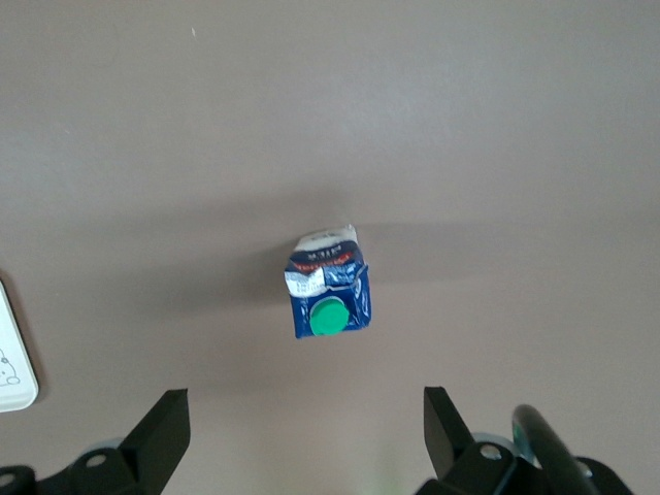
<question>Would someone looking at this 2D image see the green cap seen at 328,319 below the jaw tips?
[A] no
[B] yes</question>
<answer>A</answer>
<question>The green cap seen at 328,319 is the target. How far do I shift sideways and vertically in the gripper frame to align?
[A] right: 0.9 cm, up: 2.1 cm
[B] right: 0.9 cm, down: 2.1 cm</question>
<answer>B</answer>
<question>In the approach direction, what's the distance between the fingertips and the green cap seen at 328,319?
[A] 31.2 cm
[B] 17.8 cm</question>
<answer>B</answer>
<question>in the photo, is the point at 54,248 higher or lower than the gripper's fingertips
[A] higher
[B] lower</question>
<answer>A</answer>
